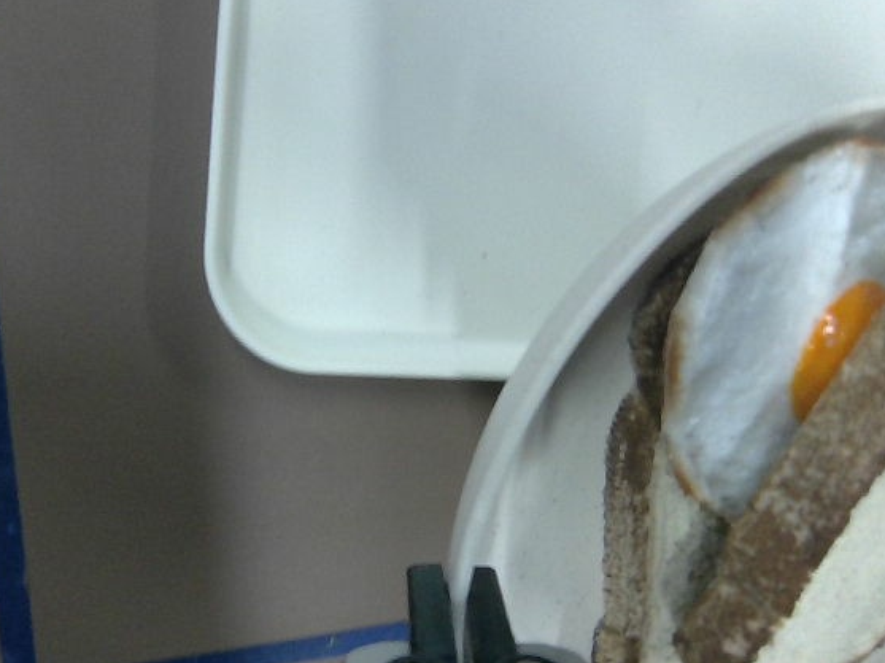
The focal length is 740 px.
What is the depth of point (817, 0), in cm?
24.7
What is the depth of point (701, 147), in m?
0.250
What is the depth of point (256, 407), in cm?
23.8
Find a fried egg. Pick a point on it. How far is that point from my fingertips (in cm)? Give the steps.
Where the fingertips would meet: pixel (449, 615), depth ≈ 16.0 cm
Fried egg: pixel (792, 277), depth ≈ 16.0 cm
Forward = object depth − fingertip depth = 16.0 − 16.0 = 0.0 cm
Right of the fingertips ≈ 7.4 cm
Down from the fingertips ≈ -7.3 cm
Total distance = √(forward² + right² + down²) = √(0.0² + 7.4² + (-7.3)²) = 10.4 cm
